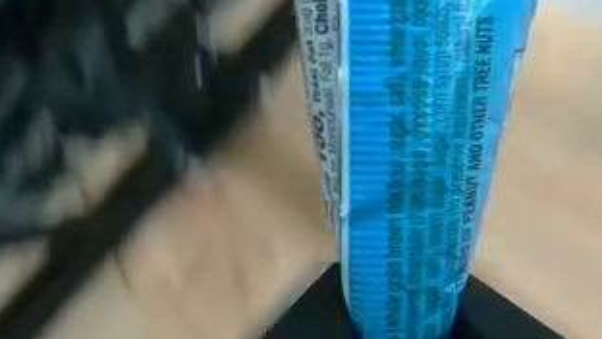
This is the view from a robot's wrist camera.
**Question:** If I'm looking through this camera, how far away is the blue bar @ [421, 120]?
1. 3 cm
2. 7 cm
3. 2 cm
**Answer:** 2

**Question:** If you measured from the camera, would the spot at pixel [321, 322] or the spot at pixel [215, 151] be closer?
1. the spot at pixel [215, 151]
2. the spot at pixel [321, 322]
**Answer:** 2

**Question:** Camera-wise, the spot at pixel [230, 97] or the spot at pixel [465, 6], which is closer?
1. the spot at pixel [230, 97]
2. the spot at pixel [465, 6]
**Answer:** 2

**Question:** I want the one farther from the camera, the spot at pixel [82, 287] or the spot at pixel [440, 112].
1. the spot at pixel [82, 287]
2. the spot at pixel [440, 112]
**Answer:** 1

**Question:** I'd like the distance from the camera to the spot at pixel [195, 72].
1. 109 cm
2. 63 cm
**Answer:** 2

